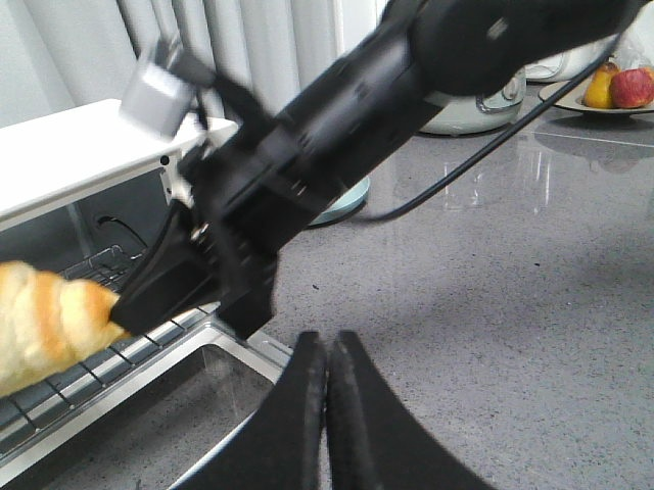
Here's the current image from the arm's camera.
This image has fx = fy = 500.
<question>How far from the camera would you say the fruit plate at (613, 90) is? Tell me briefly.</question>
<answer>It's about 807 millimeters away.</answer>
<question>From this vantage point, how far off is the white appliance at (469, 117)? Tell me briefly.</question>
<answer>Roughly 829 millimeters.</answer>
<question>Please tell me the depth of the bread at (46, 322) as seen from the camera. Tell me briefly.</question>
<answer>247 millimeters, roughly.</answer>
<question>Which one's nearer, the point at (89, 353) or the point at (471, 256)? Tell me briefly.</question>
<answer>Looks like the point at (89, 353).</answer>
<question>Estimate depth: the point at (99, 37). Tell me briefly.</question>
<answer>I'd estimate 614 millimeters.</answer>
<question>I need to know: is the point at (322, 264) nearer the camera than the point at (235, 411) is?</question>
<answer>no</answer>
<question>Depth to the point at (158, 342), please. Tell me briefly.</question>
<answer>The depth is 421 millimeters.</answer>
